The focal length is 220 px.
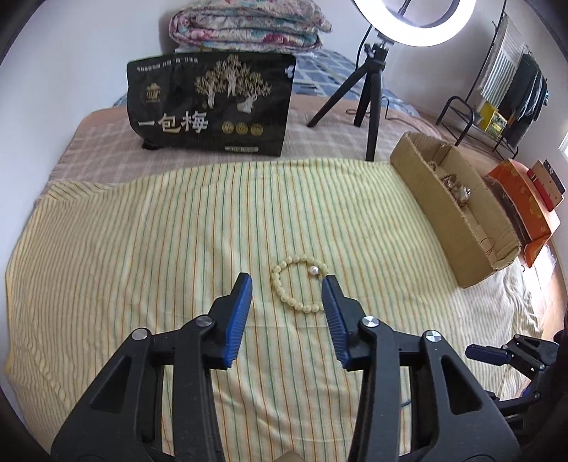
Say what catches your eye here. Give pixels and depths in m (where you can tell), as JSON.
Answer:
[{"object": "ring-light tripod", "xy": [373, 92]}, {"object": "cream bead bracelet", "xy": [284, 298]}, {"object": "yellow striped cloth", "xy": [141, 248], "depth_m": 0.193}, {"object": "black snack bag", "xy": [212, 106], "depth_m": 0.246}, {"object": "orange box", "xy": [522, 213]}, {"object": "folded quilt", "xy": [248, 25]}]

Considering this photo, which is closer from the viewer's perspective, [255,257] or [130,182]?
[255,257]

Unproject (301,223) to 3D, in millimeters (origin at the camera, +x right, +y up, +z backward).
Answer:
(19, 1, -242)

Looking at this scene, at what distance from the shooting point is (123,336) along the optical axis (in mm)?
139

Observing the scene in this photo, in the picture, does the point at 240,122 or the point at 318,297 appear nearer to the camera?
the point at 318,297

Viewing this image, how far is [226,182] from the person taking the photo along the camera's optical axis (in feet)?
0.84

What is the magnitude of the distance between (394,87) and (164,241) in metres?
2.05

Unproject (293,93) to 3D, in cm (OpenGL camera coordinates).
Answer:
(2.3, 34.2, -50.2)

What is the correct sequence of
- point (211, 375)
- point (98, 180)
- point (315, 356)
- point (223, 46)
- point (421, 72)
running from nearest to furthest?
1. point (211, 375)
2. point (315, 356)
3. point (98, 180)
4. point (223, 46)
5. point (421, 72)

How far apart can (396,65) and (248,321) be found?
201.1 centimetres

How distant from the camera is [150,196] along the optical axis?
0.751 ft

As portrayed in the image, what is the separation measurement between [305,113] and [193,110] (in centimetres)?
23.5

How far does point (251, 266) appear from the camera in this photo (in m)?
0.21

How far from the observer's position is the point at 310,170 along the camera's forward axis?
0.29 meters

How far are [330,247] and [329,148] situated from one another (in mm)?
188

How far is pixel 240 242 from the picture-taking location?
0.22 meters

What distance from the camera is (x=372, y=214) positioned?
0.27 m

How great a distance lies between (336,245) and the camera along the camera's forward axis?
0.763 feet
